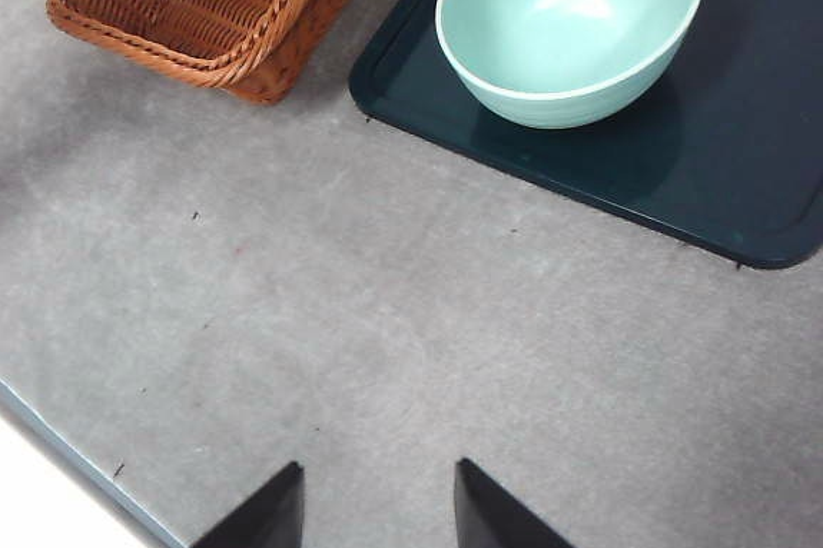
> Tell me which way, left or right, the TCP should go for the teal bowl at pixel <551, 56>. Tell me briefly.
From what I can see, right.
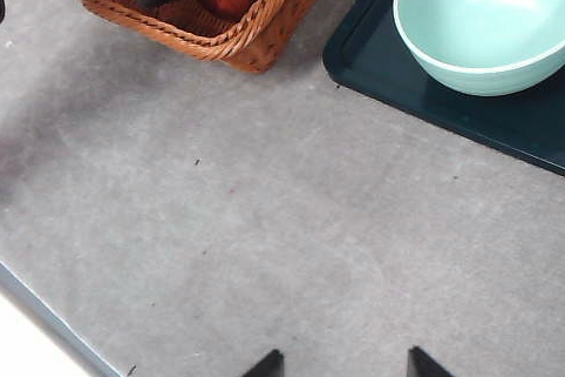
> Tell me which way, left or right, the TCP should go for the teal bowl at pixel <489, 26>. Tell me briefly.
From what I can see, right.
